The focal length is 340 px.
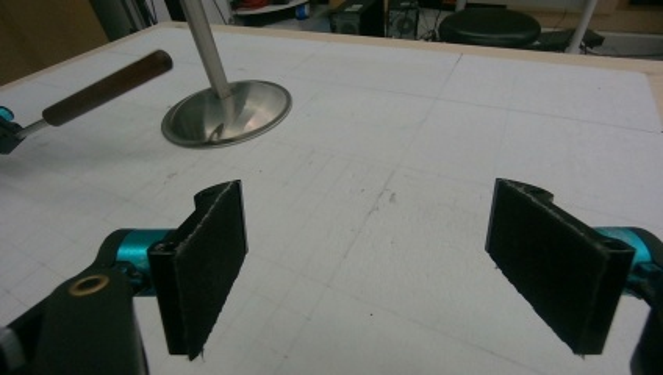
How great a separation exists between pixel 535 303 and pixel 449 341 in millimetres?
111

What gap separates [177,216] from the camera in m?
0.268

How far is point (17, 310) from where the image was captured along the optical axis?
8.54 inches

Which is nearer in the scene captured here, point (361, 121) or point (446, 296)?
point (446, 296)

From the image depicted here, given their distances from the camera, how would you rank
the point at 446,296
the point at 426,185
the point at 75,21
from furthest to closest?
the point at 75,21 → the point at 426,185 → the point at 446,296

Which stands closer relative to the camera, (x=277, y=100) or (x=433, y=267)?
(x=433, y=267)

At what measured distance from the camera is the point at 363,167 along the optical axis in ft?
0.955

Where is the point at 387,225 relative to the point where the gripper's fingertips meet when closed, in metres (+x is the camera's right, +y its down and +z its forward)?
(0.031, 0.021, 0.129)

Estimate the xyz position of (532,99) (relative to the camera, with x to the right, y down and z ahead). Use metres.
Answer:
(0.209, -0.091, 0.350)

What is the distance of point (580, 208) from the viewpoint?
0.776 ft

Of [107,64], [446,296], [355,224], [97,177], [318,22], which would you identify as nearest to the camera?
[446,296]

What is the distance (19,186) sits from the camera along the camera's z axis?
31.9cm

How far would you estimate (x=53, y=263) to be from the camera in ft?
0.800

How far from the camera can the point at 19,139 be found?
31.4 cm

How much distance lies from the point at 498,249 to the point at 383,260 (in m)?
0.128

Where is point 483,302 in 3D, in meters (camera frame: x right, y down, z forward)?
(0.087, 0.066, 0.193)

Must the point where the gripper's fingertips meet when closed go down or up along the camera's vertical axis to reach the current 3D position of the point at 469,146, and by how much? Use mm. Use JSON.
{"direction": "up", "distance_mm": 43}

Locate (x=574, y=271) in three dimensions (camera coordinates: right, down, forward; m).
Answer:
(0.050, 0.017, 0.069)

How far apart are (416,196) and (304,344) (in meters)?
0.136

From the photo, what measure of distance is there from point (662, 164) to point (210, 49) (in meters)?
0.403

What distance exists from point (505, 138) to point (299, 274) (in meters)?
0.222

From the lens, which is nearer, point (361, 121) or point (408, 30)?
point (361, 121)

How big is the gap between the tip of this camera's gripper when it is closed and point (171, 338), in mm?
65

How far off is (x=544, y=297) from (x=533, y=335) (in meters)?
0.125

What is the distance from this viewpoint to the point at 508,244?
0.299 ft

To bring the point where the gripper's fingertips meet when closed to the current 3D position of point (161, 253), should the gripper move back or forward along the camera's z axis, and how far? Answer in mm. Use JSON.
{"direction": "back", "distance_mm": 49}

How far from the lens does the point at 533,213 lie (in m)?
0.081
